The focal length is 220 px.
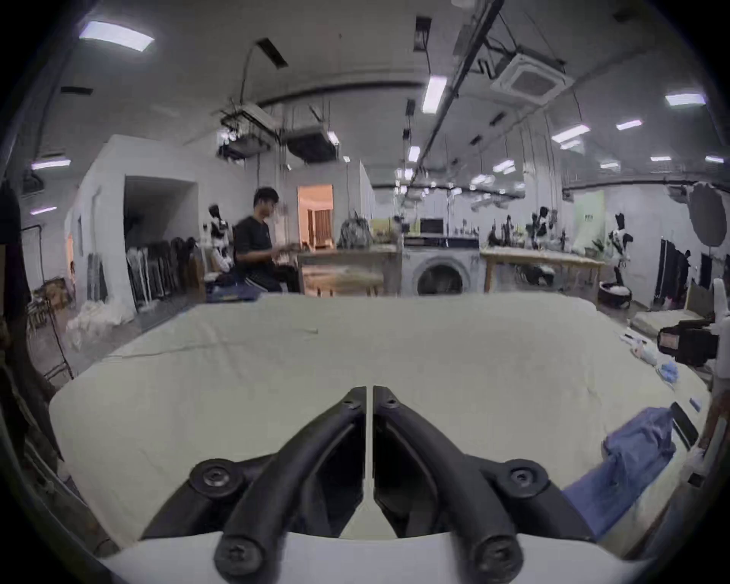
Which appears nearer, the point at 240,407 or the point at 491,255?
the point at 240,407

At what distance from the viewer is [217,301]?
886 mm

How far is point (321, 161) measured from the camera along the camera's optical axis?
18.789 feet

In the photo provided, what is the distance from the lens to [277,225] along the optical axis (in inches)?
229.99

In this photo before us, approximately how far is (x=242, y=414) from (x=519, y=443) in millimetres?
489

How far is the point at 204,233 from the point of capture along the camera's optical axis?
2929 millimetres

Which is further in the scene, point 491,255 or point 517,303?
point 491,255

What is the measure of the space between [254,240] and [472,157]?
8880mm

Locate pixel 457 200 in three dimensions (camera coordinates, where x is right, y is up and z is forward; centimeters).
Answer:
(351.0, 350.5, 726.4)

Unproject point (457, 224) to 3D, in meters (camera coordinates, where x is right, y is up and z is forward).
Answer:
(3.462, 2.553, 7.452)

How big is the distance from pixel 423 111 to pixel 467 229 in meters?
5.08

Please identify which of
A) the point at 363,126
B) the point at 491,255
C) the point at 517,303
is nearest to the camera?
the point at 517,303

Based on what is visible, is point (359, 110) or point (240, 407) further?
point (359, 110)

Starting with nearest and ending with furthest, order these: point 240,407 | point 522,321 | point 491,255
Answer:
1. point 240,407
2. point 522,321
3. point 491,255

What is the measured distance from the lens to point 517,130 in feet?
14.79

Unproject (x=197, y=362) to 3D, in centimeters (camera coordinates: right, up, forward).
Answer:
(-43.9, -18.5, 43.8)

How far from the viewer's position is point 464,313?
791mm

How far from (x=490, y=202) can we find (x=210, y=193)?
29.687 feet

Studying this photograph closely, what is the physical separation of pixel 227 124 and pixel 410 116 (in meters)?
6.18

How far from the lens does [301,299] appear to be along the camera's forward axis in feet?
3.19

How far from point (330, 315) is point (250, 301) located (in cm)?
43.3

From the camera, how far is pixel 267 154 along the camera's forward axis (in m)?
5.11

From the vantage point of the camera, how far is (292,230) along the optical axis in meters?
6.42
